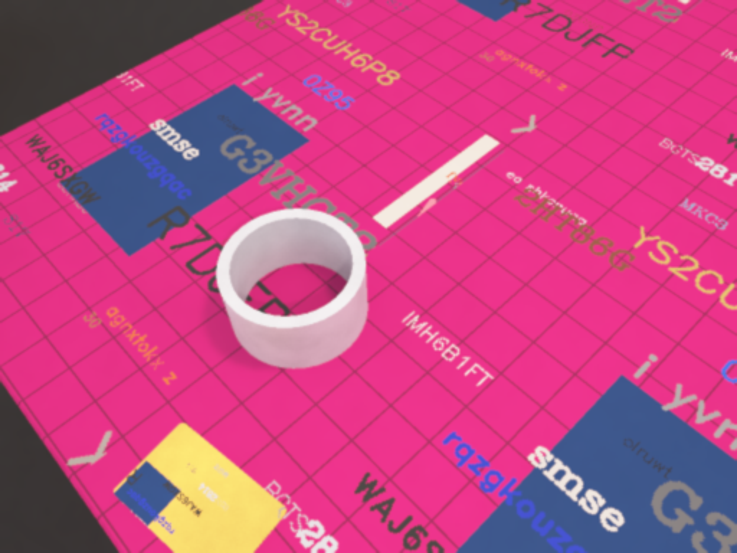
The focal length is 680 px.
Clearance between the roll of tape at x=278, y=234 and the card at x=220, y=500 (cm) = 5.9
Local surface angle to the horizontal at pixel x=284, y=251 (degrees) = 90
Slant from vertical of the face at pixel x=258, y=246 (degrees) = 0
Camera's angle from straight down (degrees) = 36
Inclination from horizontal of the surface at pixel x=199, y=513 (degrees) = 0
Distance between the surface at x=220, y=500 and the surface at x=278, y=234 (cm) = 16.9
